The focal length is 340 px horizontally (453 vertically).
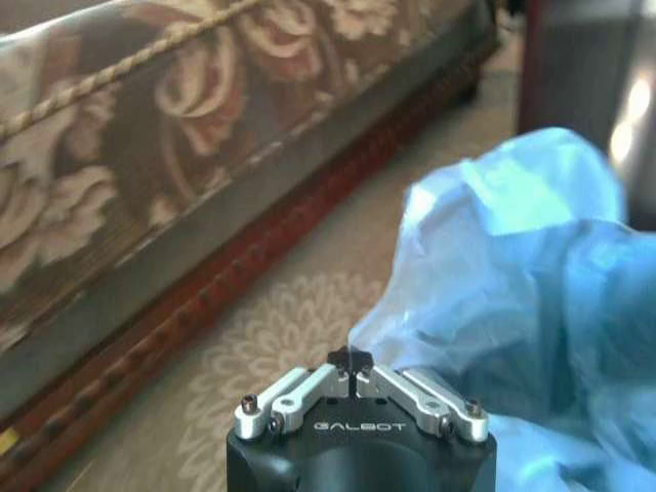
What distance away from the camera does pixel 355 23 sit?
2.092 feet

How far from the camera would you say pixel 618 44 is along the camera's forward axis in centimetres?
49.3

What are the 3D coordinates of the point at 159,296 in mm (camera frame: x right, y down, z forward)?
(-291, 59, 557)

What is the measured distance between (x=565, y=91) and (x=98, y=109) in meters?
0.692

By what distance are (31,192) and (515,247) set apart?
488 millimetres

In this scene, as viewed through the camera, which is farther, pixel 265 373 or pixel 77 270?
pixel 265 373

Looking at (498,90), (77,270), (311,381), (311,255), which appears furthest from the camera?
(498,90)

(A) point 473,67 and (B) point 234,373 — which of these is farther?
(A) point 473,67

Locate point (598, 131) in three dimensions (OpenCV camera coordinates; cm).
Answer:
(43.6, -14.5, 54.6)

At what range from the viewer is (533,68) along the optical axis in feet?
1.878

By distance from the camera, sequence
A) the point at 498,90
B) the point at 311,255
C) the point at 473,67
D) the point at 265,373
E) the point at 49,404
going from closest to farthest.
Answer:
the point at 49,404, the point at 265,373, the point at 311,255, the point at 473,67, the point at 498,90

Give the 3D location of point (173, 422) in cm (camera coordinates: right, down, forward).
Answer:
(-28.3, 23.0, 58.8)

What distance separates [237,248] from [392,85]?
53.3 cm

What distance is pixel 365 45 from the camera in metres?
0.659

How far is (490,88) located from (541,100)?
82.0 cm

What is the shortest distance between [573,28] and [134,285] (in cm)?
75.2

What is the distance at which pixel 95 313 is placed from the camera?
49.2 centimetres

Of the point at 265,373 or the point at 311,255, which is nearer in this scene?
the point at 265,373

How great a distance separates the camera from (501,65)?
4.778ft

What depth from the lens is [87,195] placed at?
39.0cm

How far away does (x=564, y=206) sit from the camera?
0.879 feet

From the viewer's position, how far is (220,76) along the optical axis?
1.584ft

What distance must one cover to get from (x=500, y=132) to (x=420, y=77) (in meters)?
0.304
